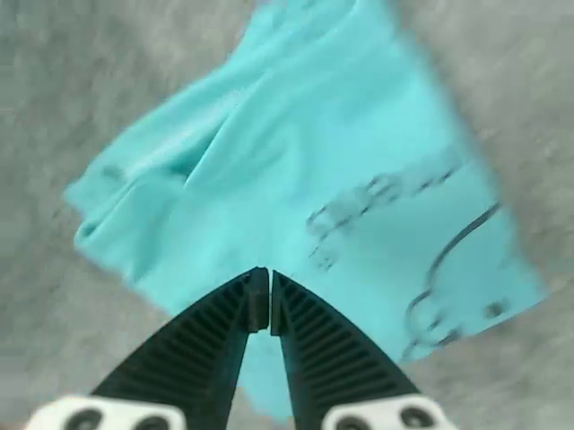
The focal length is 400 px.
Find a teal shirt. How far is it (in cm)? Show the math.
Position in the image: (296, 161)
Endpoints: (147, 298), (460, 119)
Apparent span = sqrt((460 - 147)^2 + (298 - 119)^2) = 361 px
Real span ≈ 16.6 cm
Distance from the camera = focal length * real span / apparent span = 400 * 16.6 / 361 = 18.4 cm
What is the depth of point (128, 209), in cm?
17.9
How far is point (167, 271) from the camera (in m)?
0.20
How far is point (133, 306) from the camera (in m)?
0.21
